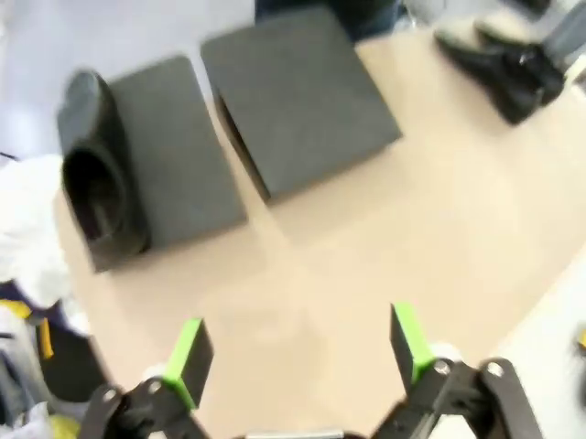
Work out which of the flat black stand at [179, 151] and the point at [35, 390] is closer to the camera. Reply in plain English. Answer: Of the flat black stand at [179, 151] and the point at [35, 390], the lower depth value goes to the flat black stand at [179, 151].
Please tell me the depth of the point at [530, 104] as seen from the camera. Reply in plain English. Answer: The camera sees the point at [530, 104] at a depth of 18.9 in.
Work out which of the point at [540, 424] and the point at [444, 397] is closer to the camera. Reply in plain English. Answer: Of the point at [540, 424] and the point at [444, 397], nearest the camera position is the point at [444, 397].
Guess how far the point at [109, 315] is from the lens. Reply in plain English. Answer: The distance between the camera and the point at [109, 315] comes out to 16.2 in.
Depth of the point at [449, 163] from the viewer? Reply in plain English. Answer: Seen from the camera, the point at [449, 163] lies at a depth of 20.0 in.
What's the range from the camera to the point at [524, 243]? Reply in plain English. Answer: The distance between the camera and the point at [524, 243] comes out to 18.7 in.
